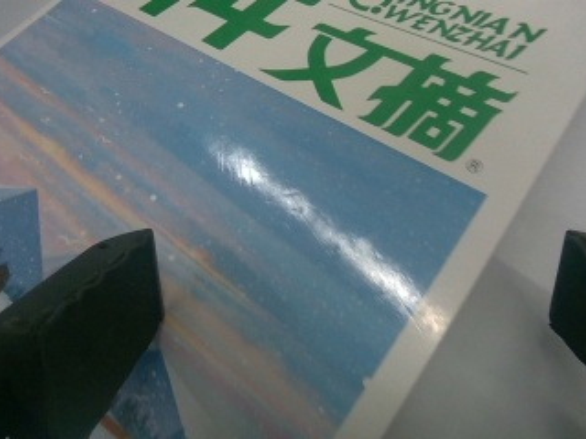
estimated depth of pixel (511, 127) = 104 mm.
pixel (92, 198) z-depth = 118 mm.
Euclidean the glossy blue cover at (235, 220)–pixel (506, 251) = 74 mm.
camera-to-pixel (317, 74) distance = 124 mm.
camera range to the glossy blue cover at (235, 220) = 107 mm.
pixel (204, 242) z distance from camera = 106 mm.
